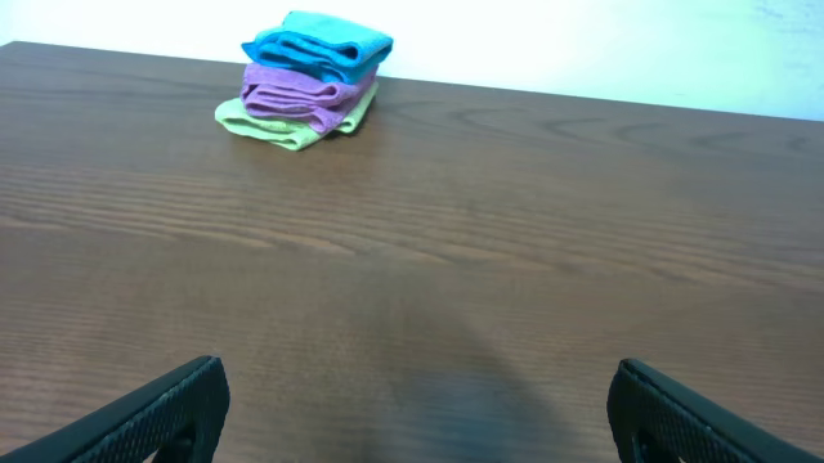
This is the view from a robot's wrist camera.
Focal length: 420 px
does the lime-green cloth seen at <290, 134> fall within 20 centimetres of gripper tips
no
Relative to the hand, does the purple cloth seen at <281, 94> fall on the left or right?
left
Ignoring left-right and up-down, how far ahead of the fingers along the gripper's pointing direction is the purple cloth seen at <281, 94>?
357 millimetres
